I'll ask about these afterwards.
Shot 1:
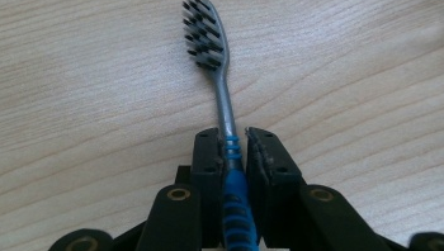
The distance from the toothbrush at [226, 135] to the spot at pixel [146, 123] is 38 mm.
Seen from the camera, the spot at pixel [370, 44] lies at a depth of 120 mm.
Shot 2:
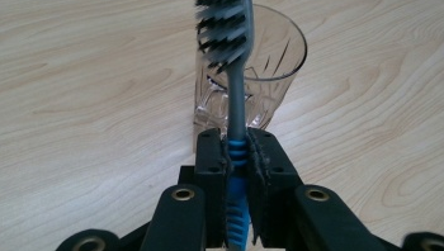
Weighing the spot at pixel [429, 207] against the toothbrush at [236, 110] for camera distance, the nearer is the toothbrush at [236, 110].
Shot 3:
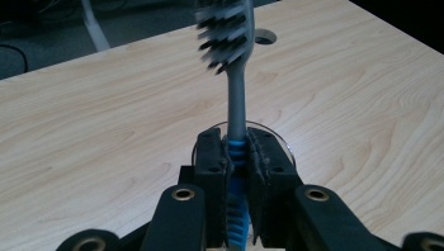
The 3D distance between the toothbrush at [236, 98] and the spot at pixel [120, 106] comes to 300 mm.
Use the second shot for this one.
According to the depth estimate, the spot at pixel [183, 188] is 74 mm from the camera.
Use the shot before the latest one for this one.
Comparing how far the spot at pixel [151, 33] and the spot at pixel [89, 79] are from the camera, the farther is the spot at pixel [151, 33].
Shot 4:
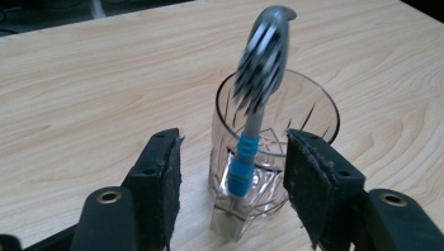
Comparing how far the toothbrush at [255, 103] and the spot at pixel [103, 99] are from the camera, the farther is the spot at pixel [103, 99].
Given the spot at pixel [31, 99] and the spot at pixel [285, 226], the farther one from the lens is the spot at pixel [31, 99].
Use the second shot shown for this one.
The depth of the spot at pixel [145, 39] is 319 mm.
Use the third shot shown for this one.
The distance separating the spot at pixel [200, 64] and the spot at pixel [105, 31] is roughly 1380 mm.
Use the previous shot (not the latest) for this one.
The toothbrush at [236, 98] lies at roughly 92 mm from the camera.
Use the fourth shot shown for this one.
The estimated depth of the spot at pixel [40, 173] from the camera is 229 mm.
